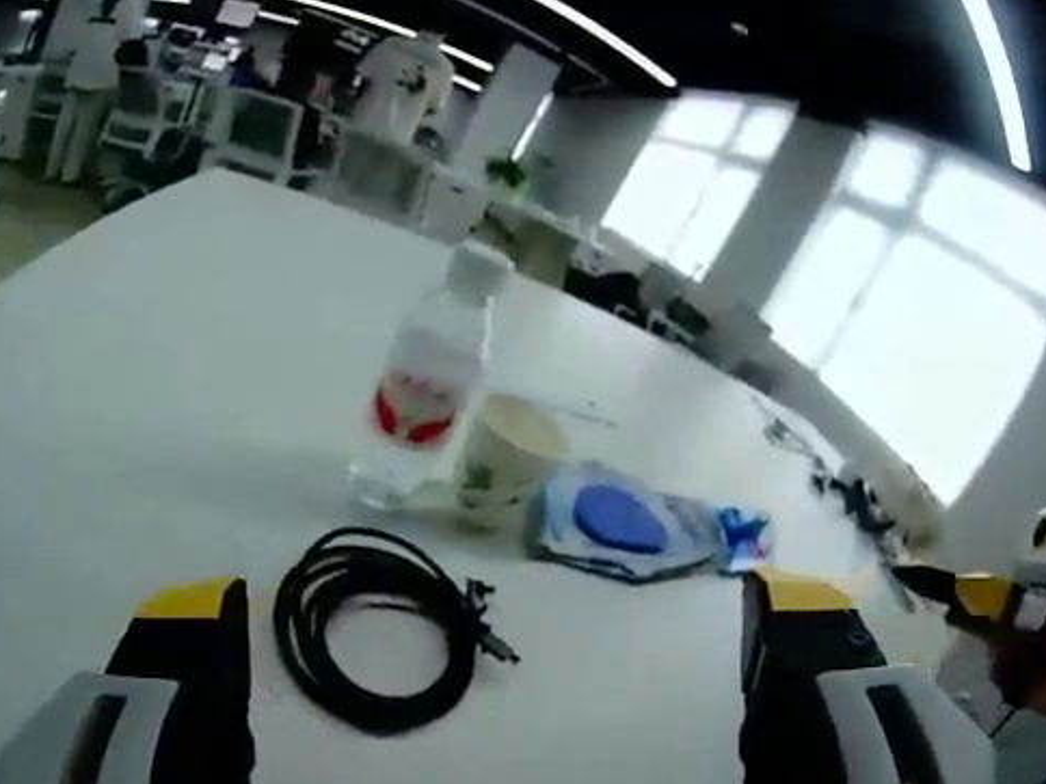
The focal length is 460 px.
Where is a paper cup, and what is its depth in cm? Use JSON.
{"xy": [515, 443], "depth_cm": 28.3}
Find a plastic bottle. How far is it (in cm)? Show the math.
Pixel: (439, 353)
Opposite edges: (387, 360), (474, 393)
Size in pixels = √((474 − 387)² + (393 − 360)²) = 93 px
Actual size ≈ 5.1 cm
Depth = focal length × actual size ÷ size in pixels = 460 × 5.1 ÷ 93 = 25.2 cm
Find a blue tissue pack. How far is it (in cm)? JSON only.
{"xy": [601, 523], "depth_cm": 36.9}
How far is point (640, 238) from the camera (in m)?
3.80
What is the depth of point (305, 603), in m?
0.20
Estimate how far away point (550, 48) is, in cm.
438.1
